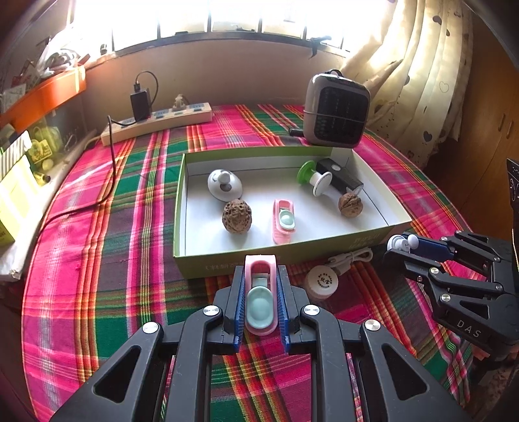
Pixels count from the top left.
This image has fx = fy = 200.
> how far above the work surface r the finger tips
About 3.3 cm.
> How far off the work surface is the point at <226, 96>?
About 1.5 cm.
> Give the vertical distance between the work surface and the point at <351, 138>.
About 3.0 cm.
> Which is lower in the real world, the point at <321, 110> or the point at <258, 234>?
The point at <258, 234>.
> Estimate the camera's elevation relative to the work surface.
About 15.4 cm.
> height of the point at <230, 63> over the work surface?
About 11.4 cm.
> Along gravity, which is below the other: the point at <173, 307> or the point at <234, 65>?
The point at <173, 307>.
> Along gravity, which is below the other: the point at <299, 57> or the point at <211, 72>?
The point at <211, 72>.
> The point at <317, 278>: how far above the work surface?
About 1.9 cm.
